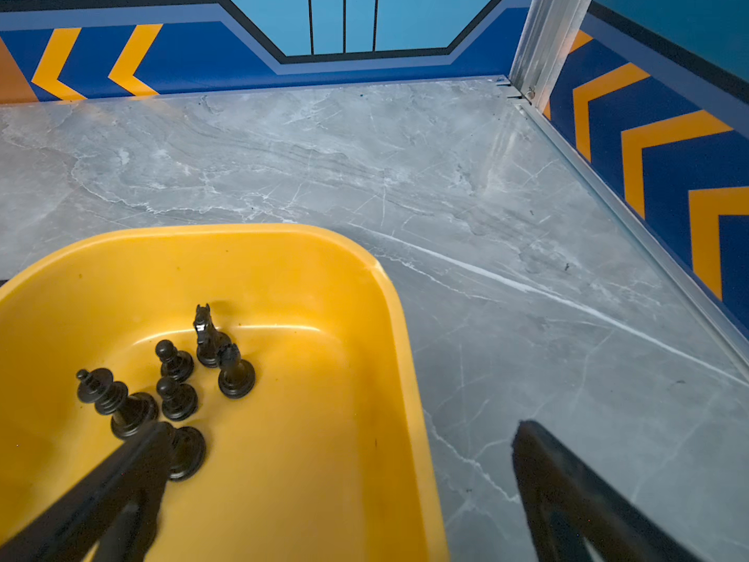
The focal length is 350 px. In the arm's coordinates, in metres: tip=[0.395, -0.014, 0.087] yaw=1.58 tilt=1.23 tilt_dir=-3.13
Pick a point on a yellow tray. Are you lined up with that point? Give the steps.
Yellow tray: at (314, 482)
Going straight down, the gripper lands at: (336, 495)
Error right in the picture ~ -0.009 m
Error up in the picture ~ 0.004 m
Picture right, in the arm's axes = (cos(yaw), sin(yaw)) = (cos(1.58), sin(1.58)) = (-0.009, 1.000)
Picture up, in the arm's axes = (-sin(yaw), cos(yaw)) = (-1.000, -0.009)
Move = error right * picture right + error up * picture up = -0.009 * (-0.009, 1.000) + 0.004 * (-1.000, -0.009) = (-0.004, -0.009) m
Target = tip + move = (0.395, -0.014) + (-0.004, -0.009) = (0.391, -0.023) m
Length of the move = sqrt((-0.004)**2 + (-0.009)**2) = 0.010 m
Lined up (within 0.02 m)? 0.010 < 0.02, so yes
